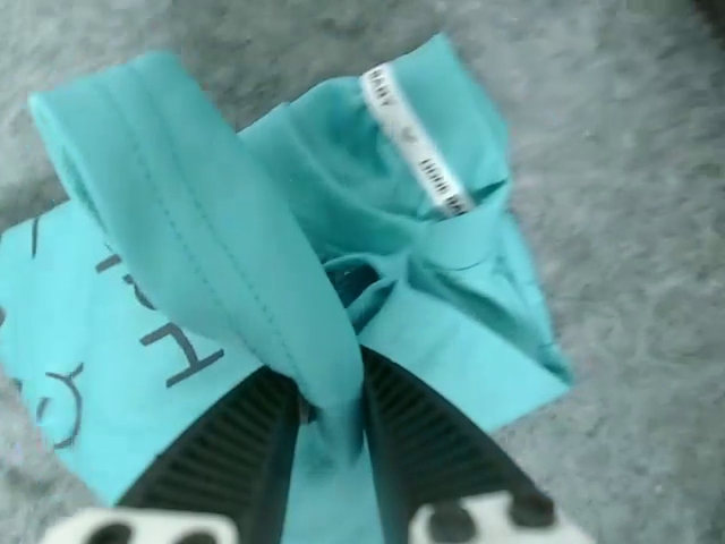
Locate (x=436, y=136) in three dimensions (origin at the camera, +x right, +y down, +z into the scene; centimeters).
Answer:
(2.4, -4.3, 16.0)

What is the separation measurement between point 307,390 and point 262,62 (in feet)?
0.39

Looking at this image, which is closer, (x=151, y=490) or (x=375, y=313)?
(x=151, y=490)

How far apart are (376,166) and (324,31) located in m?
0.06

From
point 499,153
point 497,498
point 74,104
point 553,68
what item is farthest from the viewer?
point 553,68

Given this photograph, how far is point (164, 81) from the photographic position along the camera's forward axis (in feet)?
0.37

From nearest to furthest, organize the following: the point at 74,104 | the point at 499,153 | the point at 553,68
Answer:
the point at 74,104, the point at 499,153, the point at 553,68

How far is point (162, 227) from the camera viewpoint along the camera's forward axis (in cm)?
11.0

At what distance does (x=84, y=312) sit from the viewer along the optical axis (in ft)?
0.49

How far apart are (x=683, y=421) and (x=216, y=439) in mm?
188

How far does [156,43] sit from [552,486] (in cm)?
22.1

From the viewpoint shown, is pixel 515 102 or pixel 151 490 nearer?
pixel 151 490

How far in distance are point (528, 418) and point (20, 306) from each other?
18.0 centimetres

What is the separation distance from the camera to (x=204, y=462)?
8.8cm

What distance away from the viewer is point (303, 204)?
16.1cm

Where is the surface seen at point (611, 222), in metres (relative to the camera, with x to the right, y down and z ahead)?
(0.092, -0.019, 0.188)

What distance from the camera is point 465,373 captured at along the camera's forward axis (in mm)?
161

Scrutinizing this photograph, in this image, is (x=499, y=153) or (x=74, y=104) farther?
(x=499, y=153)

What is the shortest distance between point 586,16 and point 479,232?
88 millimetres

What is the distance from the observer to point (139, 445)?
0.15 meters

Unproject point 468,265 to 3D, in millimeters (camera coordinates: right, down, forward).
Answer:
(34, -2, 162)

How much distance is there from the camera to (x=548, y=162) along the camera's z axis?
184mm

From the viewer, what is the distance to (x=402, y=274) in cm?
16.0
